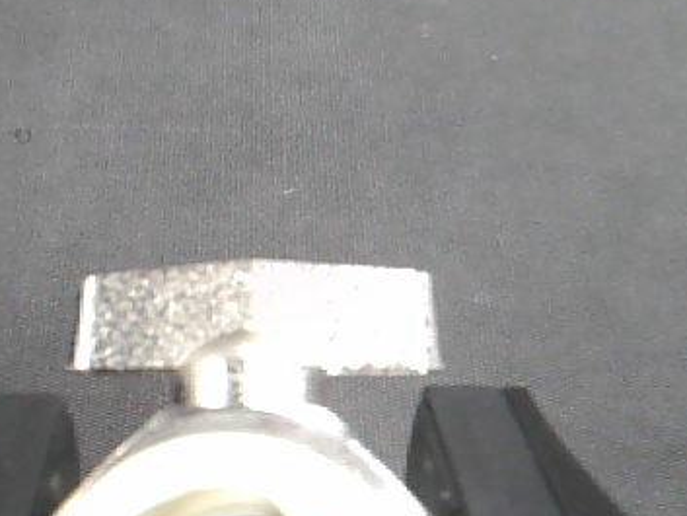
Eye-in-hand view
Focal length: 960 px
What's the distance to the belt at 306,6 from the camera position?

Approximately 52.1 centimetres

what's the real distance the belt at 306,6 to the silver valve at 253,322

Approximately 43.3 centimetres

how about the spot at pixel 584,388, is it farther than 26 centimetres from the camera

Yes

